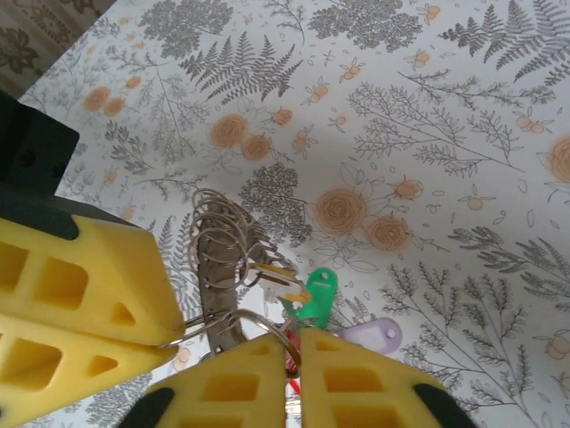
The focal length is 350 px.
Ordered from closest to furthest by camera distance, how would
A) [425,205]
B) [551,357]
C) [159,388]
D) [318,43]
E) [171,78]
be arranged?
[159,388]
[551,357]
[425,205]
[318,43]
[171,78]

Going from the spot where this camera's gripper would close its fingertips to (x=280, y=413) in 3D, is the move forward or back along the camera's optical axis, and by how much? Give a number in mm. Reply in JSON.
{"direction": "back", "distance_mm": 37}

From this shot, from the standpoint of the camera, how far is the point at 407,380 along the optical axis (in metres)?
0.06

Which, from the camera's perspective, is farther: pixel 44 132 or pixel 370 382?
pixel 44 132

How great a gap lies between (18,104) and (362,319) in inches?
8.61

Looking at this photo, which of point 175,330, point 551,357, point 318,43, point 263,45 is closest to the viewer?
point 175,330

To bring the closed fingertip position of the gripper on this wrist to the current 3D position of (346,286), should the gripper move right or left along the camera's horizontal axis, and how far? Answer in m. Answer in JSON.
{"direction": "right", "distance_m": 0.042}

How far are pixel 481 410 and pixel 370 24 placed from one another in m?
0.34

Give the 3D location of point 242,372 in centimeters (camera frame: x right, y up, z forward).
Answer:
(-0.9, -3.2, 7.0)

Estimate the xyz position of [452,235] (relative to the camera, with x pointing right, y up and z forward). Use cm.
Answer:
(11.7, -1.6, 24.5)

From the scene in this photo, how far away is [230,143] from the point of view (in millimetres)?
342

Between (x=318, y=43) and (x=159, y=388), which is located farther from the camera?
(x=318, y=43)

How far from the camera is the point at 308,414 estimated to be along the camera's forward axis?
56mm

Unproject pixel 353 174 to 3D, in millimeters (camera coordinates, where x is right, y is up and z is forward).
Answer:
(54, 33, 288)

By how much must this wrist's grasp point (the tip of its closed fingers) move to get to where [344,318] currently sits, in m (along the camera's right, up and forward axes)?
(0.039, -0.038, 0.151)

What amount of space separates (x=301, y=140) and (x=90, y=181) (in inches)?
9.54

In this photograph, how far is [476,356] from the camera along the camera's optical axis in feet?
0.69

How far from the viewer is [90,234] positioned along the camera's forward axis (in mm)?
81

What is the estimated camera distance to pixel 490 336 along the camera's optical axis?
214mm

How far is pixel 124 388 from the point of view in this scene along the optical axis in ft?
0.90

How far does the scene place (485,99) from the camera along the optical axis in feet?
0.92

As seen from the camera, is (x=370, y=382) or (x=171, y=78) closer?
(x=370, y=382)

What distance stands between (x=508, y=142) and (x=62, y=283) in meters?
0.29

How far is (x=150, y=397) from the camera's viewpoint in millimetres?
61

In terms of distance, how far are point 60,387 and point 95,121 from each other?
41.9 centimetres

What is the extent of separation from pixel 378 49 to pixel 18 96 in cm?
58.4

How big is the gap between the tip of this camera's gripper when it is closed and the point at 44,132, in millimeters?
113
